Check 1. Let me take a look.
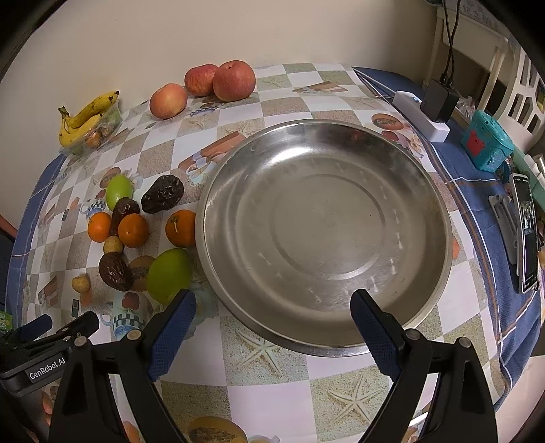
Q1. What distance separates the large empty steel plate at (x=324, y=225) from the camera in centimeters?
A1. 19.2

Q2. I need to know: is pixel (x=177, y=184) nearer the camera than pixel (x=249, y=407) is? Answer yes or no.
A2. No

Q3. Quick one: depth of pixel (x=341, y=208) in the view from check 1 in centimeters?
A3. 19.9

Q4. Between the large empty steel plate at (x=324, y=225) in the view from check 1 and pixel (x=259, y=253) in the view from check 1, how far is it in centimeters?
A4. 6.6

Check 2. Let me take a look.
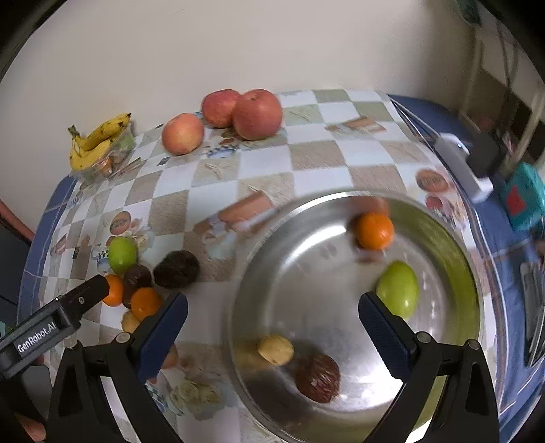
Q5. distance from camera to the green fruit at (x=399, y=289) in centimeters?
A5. 13.4

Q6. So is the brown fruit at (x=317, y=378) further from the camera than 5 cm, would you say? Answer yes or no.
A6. Yes

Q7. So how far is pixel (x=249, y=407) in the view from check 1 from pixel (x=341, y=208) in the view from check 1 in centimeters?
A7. 20.0

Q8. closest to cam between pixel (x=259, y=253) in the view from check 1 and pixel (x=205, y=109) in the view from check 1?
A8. pixel (x=259, y=253) in the view from check 1

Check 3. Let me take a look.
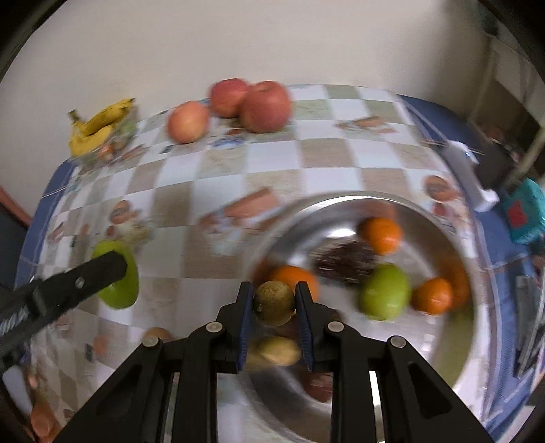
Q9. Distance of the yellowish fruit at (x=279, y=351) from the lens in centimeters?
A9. 14.4

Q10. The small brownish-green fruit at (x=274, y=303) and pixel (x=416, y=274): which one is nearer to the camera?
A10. small brownish-green fruit at (x=274, y=303)

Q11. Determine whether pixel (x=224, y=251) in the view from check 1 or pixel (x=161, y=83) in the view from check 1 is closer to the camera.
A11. pixel (x=224, y=251) in the view from check 1

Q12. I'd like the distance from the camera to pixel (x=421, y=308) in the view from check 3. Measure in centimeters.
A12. 14.7

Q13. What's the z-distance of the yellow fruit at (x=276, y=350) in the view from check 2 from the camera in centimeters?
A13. 14.2

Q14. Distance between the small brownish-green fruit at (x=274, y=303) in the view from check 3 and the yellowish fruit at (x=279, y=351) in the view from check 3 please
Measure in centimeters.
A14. 6.3

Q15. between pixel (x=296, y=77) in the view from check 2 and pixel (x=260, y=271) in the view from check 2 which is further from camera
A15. pixel (x=296, y=77) in the view from check 2

